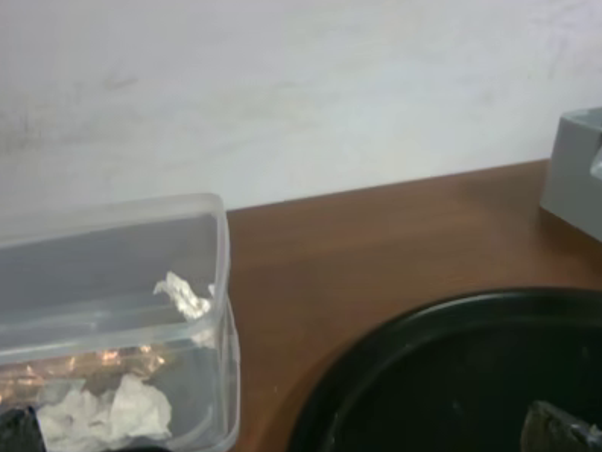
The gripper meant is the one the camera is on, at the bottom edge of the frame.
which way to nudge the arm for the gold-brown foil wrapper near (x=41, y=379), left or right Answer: Left
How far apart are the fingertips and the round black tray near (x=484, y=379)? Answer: 28.2 cm
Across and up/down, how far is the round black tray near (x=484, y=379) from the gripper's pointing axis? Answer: Right: 13.6 cm / down: 15.1 cm
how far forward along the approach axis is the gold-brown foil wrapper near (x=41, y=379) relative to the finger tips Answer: 19.0 cm
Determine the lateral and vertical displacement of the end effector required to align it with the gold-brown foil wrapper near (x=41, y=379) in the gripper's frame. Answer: Left: 16.4 cm / down: 14.8 cm
